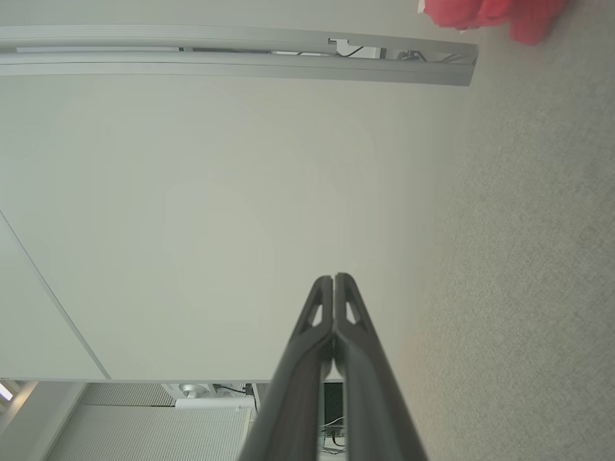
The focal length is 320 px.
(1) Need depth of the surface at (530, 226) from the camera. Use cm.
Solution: The camera is 19.1 centimetres from the surface at (530, 226).
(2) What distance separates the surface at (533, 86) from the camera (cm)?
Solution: Maybe 19.8 centimetres.
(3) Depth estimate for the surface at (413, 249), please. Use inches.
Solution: 30.1 inches from the camera.
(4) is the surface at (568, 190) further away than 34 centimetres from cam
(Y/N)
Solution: N
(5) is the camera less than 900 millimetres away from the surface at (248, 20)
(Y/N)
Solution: Y
